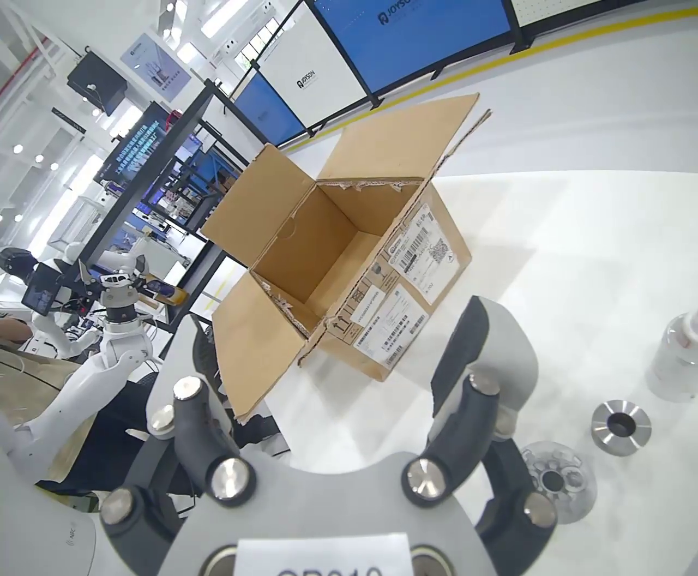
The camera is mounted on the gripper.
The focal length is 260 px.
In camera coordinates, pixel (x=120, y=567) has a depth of 13.7in.
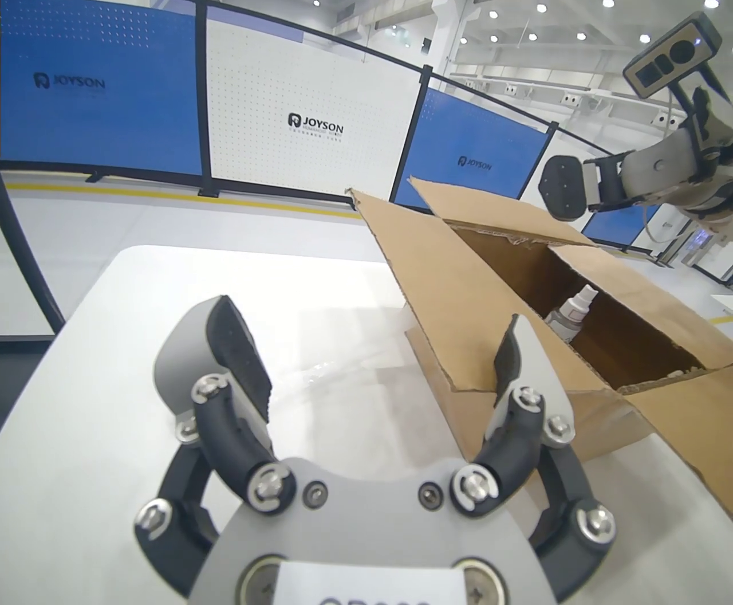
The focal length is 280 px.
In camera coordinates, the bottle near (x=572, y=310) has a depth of 12.7in.
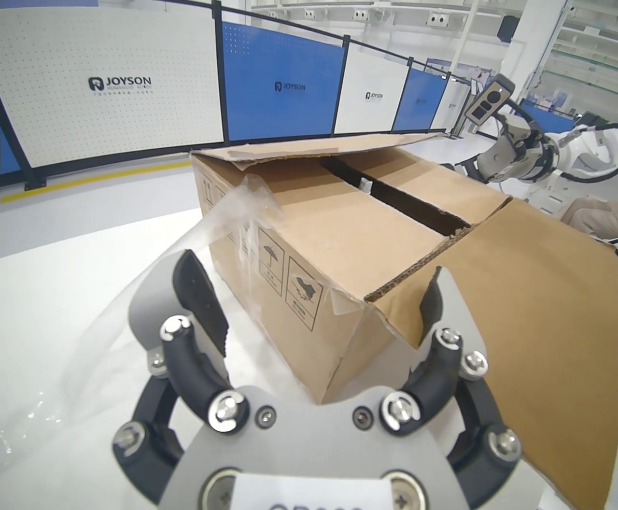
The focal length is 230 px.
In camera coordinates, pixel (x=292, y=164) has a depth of 9.8in.
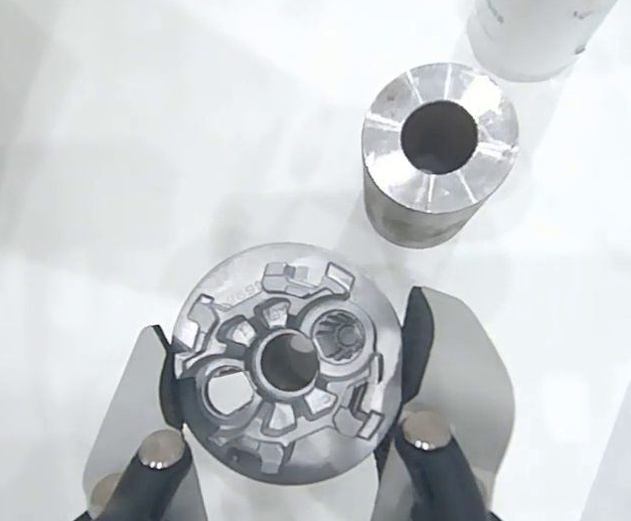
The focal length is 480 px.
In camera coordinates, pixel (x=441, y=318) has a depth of 4.1in.
